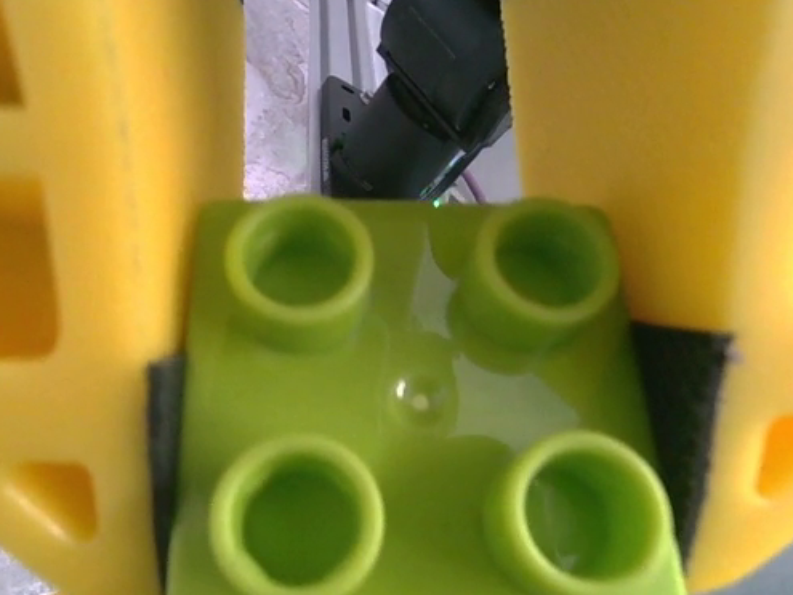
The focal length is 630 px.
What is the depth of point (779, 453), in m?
0.040
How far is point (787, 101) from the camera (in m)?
0.030
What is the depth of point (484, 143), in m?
0.347
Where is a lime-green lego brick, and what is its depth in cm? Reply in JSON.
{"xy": [412, 387], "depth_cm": 4.1}
